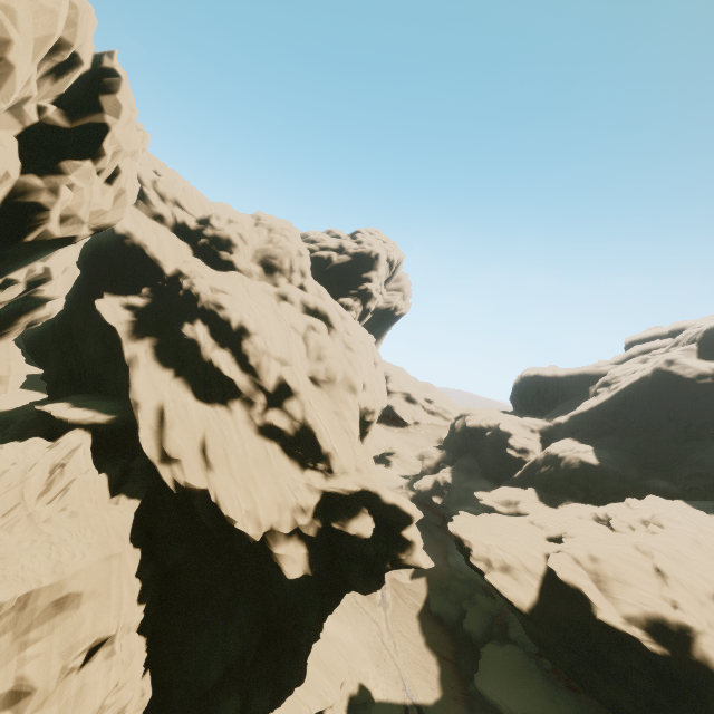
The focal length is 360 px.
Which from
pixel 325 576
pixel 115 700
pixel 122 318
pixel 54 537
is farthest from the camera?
pixel 122 318

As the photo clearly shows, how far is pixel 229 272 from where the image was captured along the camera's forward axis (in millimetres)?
35062

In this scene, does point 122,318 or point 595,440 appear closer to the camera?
point 122,318

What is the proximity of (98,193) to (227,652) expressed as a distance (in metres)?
24.7

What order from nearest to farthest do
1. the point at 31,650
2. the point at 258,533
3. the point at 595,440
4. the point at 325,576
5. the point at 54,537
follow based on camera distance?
the point at 31,650
the point at 54,537
the point at 258,533
the point at 325,576
the point at 595,440

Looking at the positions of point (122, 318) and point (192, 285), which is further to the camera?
point (192, 285)

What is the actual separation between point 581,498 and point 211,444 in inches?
2007

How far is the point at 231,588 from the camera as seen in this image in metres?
22.0

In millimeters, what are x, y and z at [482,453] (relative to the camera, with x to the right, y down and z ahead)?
(24763, 19040, 70438)

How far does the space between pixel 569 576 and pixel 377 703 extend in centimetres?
2226

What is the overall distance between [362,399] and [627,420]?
161 feet

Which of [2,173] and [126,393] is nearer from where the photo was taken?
[2,173]

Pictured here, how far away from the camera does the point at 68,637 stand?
13.6 m

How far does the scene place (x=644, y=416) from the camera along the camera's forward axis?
54531mm

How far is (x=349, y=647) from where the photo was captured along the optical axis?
39.0 m

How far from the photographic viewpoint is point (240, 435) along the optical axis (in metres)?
24.8

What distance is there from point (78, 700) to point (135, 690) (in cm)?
279

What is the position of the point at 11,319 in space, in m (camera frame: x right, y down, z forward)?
(-20.48, -2.22, 21.17)

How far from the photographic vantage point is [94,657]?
14562mm

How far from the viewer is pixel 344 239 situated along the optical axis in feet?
190

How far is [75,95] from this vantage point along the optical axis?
15.9m

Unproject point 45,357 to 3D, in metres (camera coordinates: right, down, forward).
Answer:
(-25.49, 0.05, 29.19)

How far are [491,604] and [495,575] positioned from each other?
1957 cm
